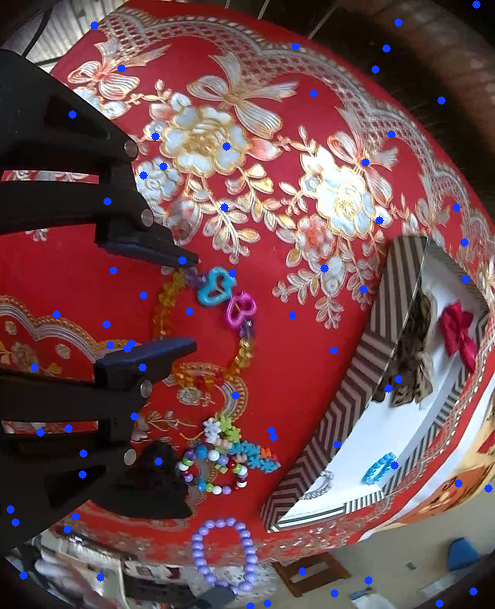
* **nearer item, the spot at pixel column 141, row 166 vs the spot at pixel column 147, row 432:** The spot at pixel column 141, row 166
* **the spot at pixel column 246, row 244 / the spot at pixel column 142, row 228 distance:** 70 mm
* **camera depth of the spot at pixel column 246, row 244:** 135 mm
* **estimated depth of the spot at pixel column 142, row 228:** 77 mm
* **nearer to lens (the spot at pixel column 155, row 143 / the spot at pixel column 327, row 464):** The spot at pixel column 155, row 143
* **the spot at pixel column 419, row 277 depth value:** 123 mm
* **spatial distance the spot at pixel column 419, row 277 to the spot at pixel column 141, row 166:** 185 mm
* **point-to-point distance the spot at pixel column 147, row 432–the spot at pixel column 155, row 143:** 197 mm
